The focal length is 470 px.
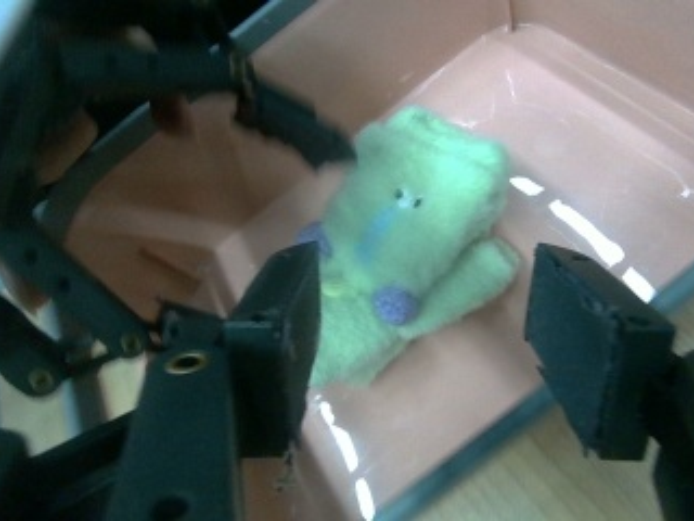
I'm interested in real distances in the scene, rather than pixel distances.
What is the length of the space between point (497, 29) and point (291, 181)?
14.5 centimetres

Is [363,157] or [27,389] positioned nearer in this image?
[27,389]

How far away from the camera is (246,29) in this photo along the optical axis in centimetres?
20.6

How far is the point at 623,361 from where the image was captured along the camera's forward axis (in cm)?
6.8

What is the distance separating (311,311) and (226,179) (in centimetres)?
17.4

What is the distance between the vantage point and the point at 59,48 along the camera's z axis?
0.396 ft

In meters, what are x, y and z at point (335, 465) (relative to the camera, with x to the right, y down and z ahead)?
(-0.005, 0.086, 0.198)

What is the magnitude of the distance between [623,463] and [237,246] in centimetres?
21.0

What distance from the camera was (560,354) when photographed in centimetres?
8.6

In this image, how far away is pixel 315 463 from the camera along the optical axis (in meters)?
0.202

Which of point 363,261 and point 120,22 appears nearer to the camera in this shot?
point 120,22

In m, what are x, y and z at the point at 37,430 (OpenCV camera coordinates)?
(-0.174, 0.096, 0.277)

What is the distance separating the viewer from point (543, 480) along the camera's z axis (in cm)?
16.8

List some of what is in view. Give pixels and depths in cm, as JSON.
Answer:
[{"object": "toy", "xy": [408, 233], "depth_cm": 17.6}]

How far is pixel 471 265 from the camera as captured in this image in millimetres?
177

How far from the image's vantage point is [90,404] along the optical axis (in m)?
0.163

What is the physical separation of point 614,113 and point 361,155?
12.4 centimetres

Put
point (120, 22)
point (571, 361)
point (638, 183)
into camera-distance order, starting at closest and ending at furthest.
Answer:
point (571, 361)
point (120, 22)
point (638, 183)
